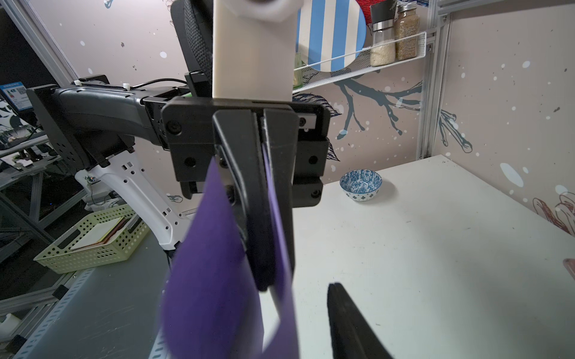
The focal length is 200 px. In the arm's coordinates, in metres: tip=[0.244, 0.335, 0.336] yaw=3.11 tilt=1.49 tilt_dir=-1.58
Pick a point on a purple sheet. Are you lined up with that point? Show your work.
Purple sheet: at (212, 325)
Going straight down, the gripper lands at: (289, 292)
Offset right in the image ~ -0.011 m
Offset up in the image ~ -0.031 m
Image right, in the arm's axes = (cos(yaw), sin(yaw)) = (cos(3.11), sin(3.11)) = (-1.000, 0.032)
Image up, in the arm's axes = (-sin(yaw), cos(yaw)) = (-0.032, -1.000)
Move = offset right * image right + offset up * image up = -0.011 * (-1.000, 0.032) + (-0.031) * (-0.032, -1.000) = (0.012, 0.031) m
New position = tip + move = (0.244, 0.335) + (0.012, 0.031) = (0.256, 0.366) m
Distance to move = sqrt(0.012**2 + 0.031**2) = 0.033 m
Lined up (within 0.02 m)? 0.033 >= 0.02, so no
